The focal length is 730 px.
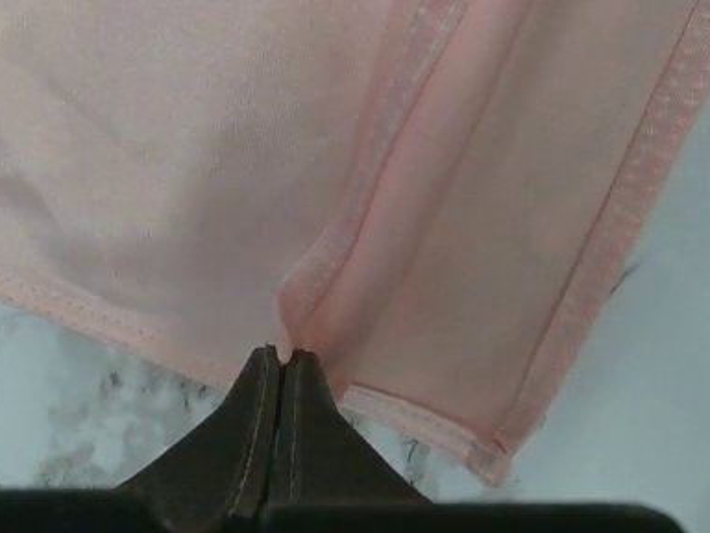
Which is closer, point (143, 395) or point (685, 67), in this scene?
point (685, 67)

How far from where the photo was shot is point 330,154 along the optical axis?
0.149 meters

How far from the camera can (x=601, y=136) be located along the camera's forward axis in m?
0.141

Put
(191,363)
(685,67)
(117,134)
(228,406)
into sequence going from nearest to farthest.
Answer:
(228,406)
(685,67)
(117,134)
(191,363)

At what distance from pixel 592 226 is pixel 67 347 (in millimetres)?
133

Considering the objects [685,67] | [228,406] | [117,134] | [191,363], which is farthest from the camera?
[191,363]

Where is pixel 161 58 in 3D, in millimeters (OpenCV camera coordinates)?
(-39, -42, 145)

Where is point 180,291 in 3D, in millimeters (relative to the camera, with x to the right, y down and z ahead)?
(-42, 6, 170)

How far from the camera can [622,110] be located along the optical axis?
0.138 meters

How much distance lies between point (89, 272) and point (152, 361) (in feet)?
0.096

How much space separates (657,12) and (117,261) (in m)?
0.123

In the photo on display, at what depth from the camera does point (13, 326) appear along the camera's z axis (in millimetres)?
186

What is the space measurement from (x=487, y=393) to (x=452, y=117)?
6.5 cm

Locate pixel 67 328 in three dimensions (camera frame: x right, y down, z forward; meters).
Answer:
(-0.075, 0.016, 0.184)

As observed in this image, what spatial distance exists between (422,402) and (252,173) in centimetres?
6.7

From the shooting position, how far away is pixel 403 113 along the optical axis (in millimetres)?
141

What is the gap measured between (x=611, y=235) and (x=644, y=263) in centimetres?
1.0

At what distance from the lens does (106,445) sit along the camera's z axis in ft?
0.662

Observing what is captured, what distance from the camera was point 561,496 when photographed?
0.607 ft

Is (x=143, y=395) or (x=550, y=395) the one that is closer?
(x=550, y=395)

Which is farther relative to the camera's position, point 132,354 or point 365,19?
point 132,354

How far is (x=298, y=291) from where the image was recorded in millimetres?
164

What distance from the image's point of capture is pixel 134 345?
0.180 m
